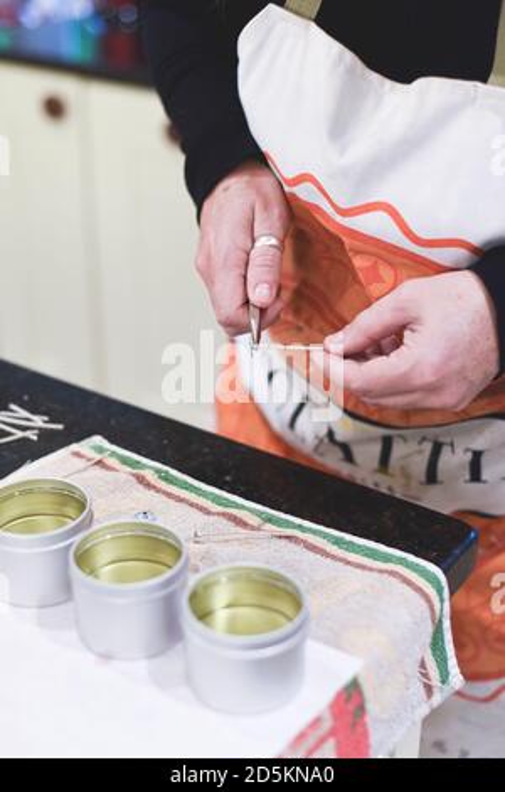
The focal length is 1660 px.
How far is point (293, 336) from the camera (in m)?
1.413
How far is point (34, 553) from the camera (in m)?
1.048
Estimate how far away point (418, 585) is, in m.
1.095
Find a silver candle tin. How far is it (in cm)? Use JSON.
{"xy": [244, 637], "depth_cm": 96.6}
